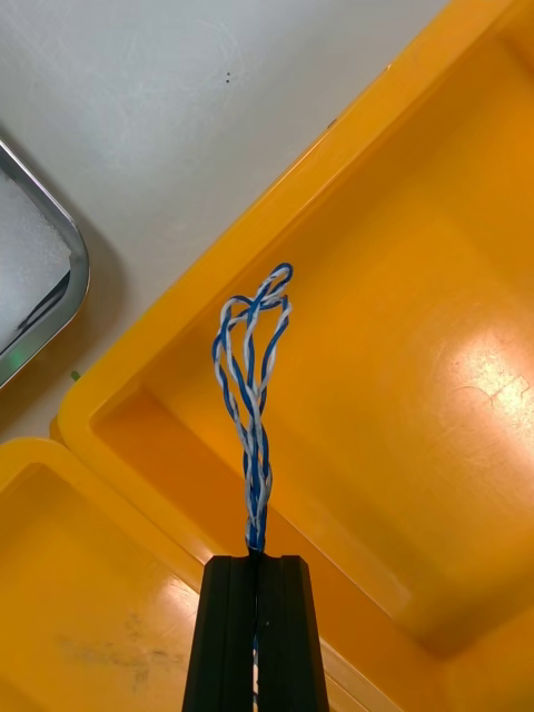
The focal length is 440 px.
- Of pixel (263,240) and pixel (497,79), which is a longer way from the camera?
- Comparing pixel (497,79) and pixel (263,240), the more distant object is pixel (497,79).
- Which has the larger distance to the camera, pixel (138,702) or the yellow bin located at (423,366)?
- In this photo, of pixel (138,702) and the yellow bin located at (423,366), the more distant one is pixel (138,702).
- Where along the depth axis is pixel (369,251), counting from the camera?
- Pixel (369,251) lies at roughly 0.244m from the camera.
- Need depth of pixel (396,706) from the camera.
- From the lens, pixel (396,706) is about 0.248m away.
